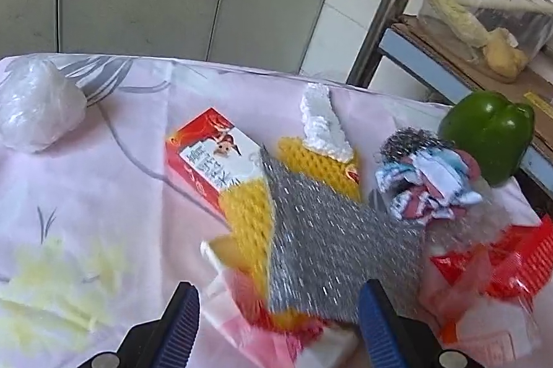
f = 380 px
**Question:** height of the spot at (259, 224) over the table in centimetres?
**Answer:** 4.3 cm.

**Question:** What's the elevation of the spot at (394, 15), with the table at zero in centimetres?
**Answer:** 3.8 cm.

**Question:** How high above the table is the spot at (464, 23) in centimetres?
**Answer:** 7.2 cm.

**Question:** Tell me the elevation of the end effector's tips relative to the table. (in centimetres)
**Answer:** 6.6 cm.

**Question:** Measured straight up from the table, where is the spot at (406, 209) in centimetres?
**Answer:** 3.4 cm.

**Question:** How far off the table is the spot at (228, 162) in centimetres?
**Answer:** 2.6 cm.

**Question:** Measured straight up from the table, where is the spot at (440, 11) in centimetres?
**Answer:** 6.9 cm.

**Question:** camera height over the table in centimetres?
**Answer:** 18.2 cm.

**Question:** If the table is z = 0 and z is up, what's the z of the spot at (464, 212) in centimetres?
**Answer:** 4.8 cm.

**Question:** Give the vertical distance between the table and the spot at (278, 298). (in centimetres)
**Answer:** 5.9 cm.

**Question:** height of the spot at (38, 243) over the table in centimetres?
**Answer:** 0.0 cm.

